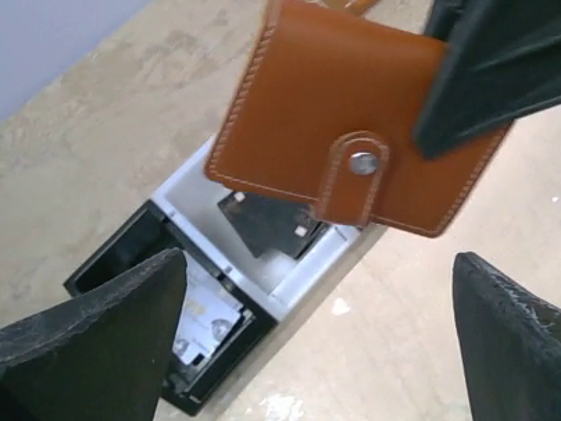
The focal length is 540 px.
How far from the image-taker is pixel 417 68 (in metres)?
0.178

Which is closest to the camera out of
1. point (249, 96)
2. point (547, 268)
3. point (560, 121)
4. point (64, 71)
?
point (249, 96)

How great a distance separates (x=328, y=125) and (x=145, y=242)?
1.492 ft

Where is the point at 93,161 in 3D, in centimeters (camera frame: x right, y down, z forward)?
(-23.6, -6.3, 72.1)

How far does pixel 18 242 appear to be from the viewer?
70.8cm

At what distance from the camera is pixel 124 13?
2.595ft

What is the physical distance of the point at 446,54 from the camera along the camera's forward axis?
0.176m

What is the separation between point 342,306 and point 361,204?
380 mm

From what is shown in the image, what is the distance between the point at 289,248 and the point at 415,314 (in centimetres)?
15.0

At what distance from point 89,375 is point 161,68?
2.282ft

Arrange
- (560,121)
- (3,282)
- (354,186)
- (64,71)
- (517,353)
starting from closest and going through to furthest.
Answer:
(517,353) < (354,186) < (560,121) < (3,282) < (64,71)

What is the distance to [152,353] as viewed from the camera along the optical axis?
128 millimetres

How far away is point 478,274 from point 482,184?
1.580ft

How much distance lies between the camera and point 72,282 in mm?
571

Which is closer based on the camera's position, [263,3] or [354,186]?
[354,186]

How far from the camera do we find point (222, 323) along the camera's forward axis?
0.583m

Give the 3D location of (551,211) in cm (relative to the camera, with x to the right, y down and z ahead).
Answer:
(28.4, 0.2, 53.7)

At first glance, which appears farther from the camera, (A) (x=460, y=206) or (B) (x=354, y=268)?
(B) (x=354, y=268)

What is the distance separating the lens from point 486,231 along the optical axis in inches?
21.67

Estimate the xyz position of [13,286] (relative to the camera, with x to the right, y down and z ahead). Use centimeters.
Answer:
(-31.4, 8.9, 68.7)

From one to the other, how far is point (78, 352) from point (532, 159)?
0.565 meters

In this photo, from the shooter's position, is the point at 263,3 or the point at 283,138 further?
the point at 263,3

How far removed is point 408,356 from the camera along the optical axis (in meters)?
0.532
